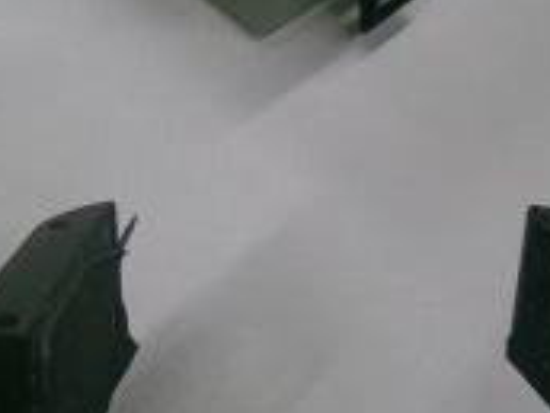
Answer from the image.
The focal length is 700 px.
the spot at pixel (20, 107) distance to camera: 15.3 cm.
the spot at pixel (506, 203) depth value: 18.1 cm.
spatial distance the spot at pixel (462, 184) to the spot at pixel (260, 139): 5.4 cm.
the spot at pixel (199, 248) camera distance: 14.7 cm.
distance from the spot at pixel (199, 248) to the spot at pixel (20, 107): 5.1 cm.
far object the spot at pixel (420, 356) vs the spot at pixel (462, 184): The spot at pixel (462, 184).
